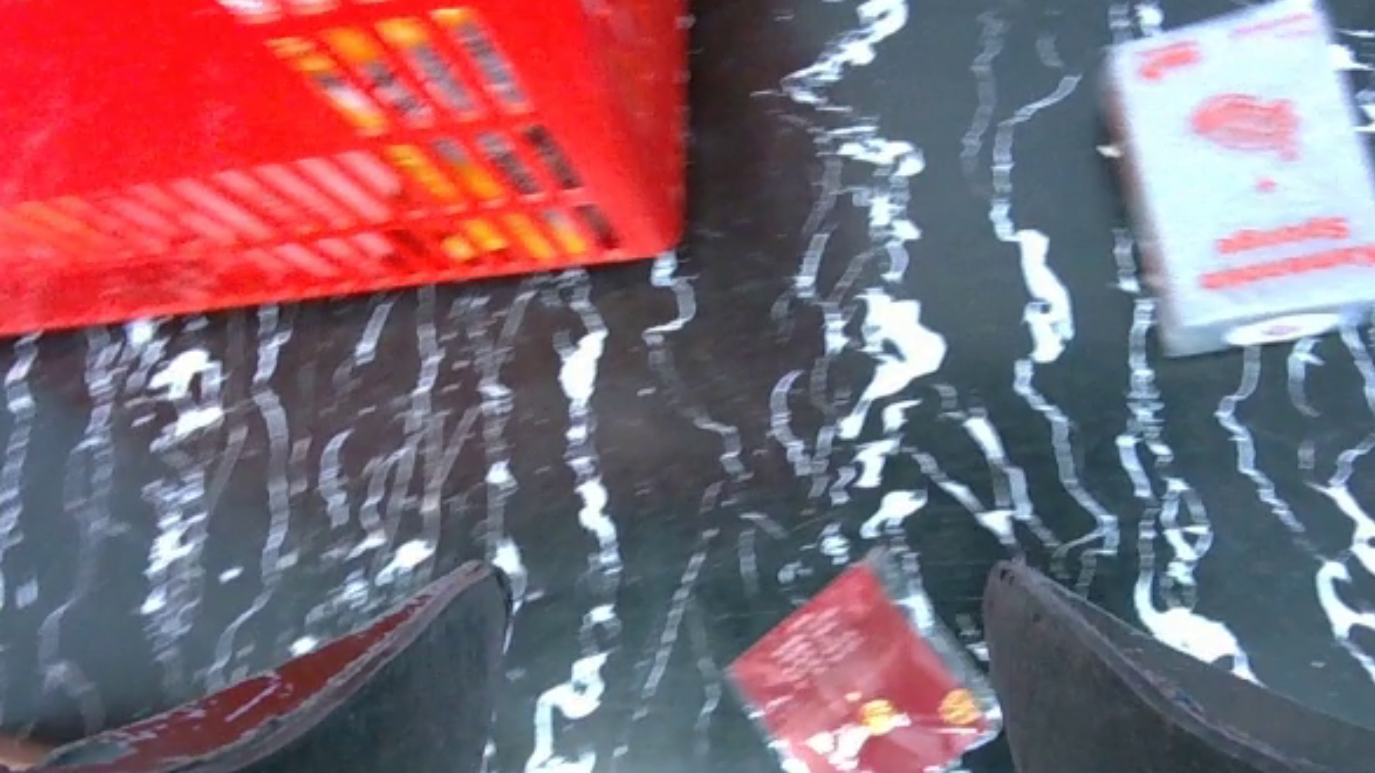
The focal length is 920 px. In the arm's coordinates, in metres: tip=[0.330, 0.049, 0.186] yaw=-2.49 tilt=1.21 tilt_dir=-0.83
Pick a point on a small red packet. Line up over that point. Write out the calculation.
Small red packet: pixel (867, 703)
Going straight down, the gripper lands at: (869, 694)
Error right in the image: about -0.001 m
Error up in the image: about -0.003 m
Image right, in the arm's axes = (cos(yaw), sin(yaw)) = (cos(-2.49), sin(-2.49)) = (-0.795, -0.606)
Image up, in the arm's axes = (-sin(yaw), cos(yaw)) = (0.606, -0.795)
Move = error right * image right + error up * image up = -0.001 * (-0.795, -0.606) + (-0.003) * (0.606, -0.795) = (-0.001, 0.003) m
Target = tip + move = (0.330, 0.049) + (-0.001, 0.003) = (0.329, 0.052) m
Distance to move = sqrt((-0.001)^2 + 0.003^2) = 0.003 m
Lined up before the move (within 0.02 m)? 0.003 < 0.02, so yes
